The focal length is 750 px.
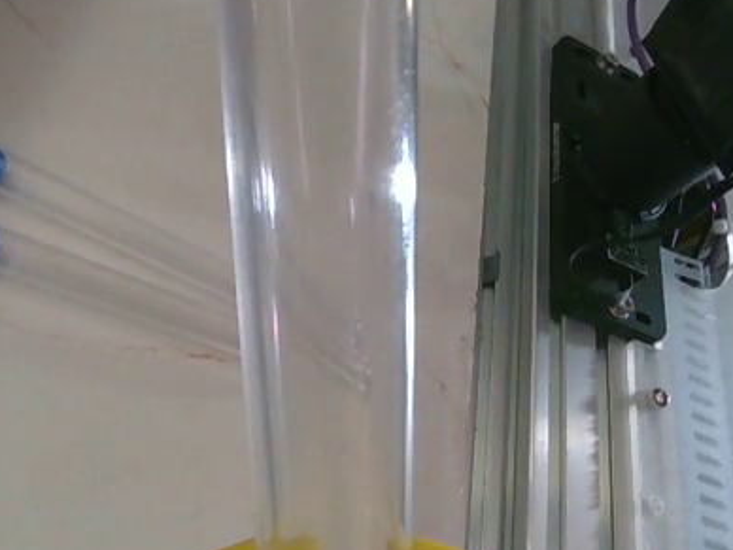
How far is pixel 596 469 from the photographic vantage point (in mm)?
344

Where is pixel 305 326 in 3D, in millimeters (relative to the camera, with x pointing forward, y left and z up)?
(279, 23, -19)

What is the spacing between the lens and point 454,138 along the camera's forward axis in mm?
395

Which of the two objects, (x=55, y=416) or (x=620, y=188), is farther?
(x=620, y=188)

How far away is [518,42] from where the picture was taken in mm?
474

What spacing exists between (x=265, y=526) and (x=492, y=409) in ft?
0.395

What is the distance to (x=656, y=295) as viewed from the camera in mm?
406

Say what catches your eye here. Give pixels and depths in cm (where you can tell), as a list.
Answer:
- clear tube (318,229)
- desk (6,513): 22.0 cm

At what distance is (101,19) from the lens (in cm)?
32.0

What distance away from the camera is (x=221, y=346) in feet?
0.918

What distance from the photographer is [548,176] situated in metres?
0.415

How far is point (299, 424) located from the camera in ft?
0.877

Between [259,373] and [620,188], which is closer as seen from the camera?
[259,373]

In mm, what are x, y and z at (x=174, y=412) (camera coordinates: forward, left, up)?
(259, 68, -49)

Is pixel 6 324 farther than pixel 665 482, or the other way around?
pixel 665 482

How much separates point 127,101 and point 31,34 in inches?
1.82

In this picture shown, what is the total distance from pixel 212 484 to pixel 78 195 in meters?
0.120
